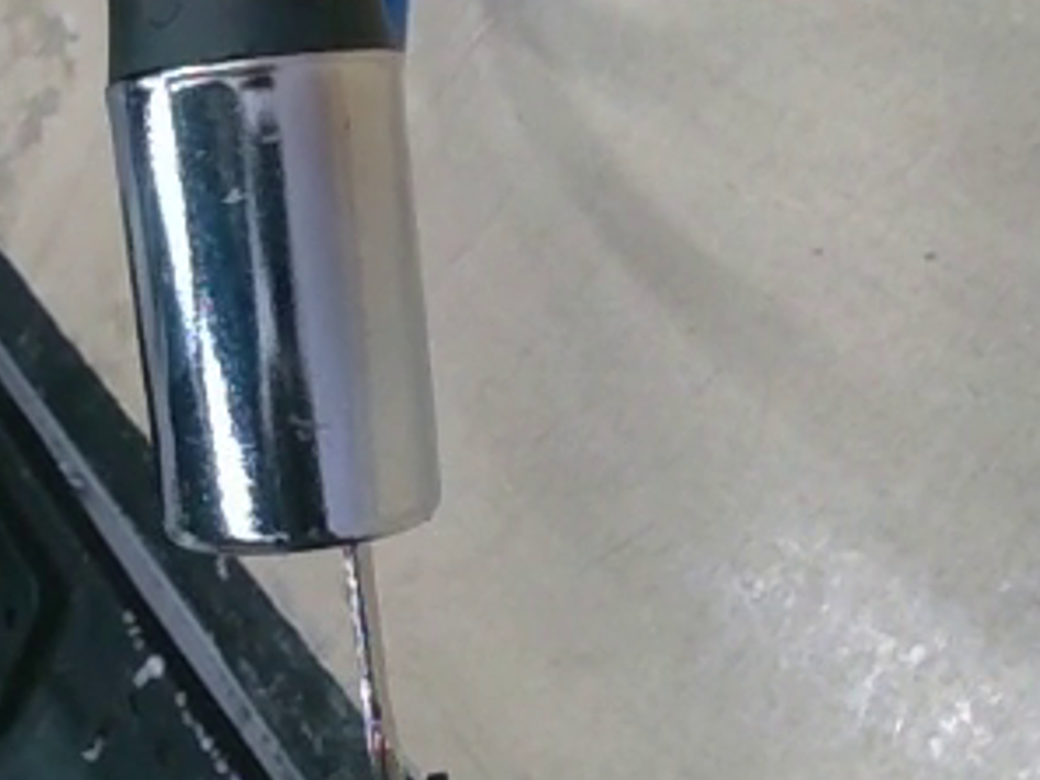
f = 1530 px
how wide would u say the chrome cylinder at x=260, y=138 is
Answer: It's about 23 mm across.
